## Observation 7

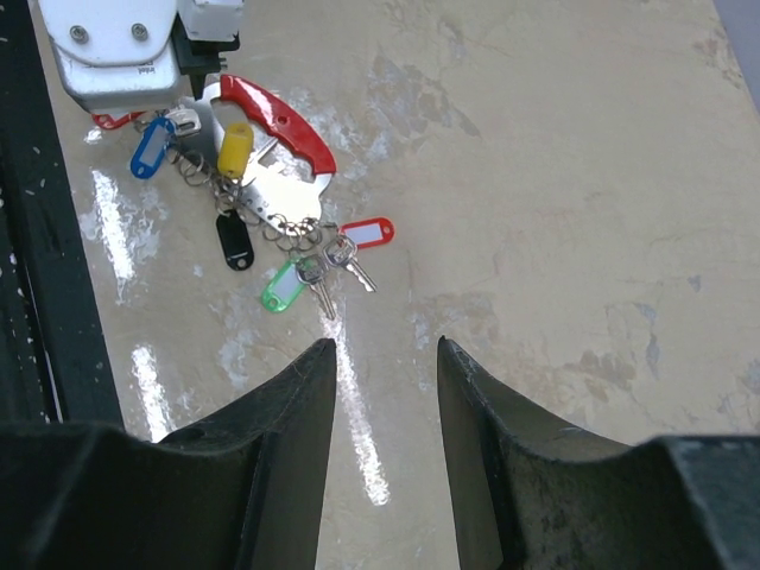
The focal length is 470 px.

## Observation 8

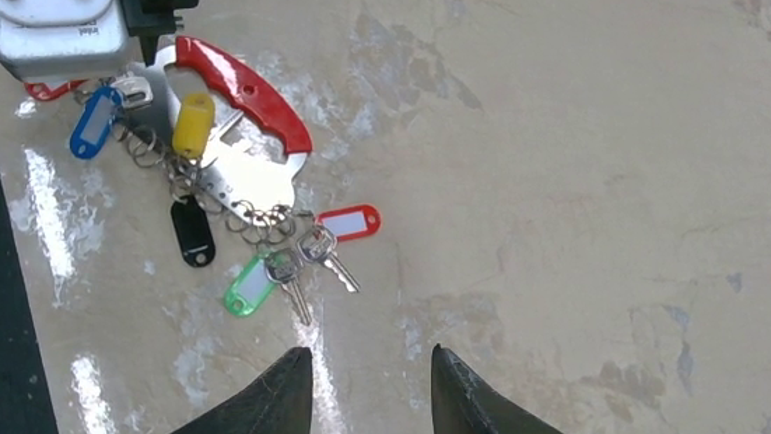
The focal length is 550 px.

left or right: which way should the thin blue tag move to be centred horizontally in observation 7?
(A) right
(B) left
A

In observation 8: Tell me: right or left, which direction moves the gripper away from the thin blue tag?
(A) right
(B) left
A

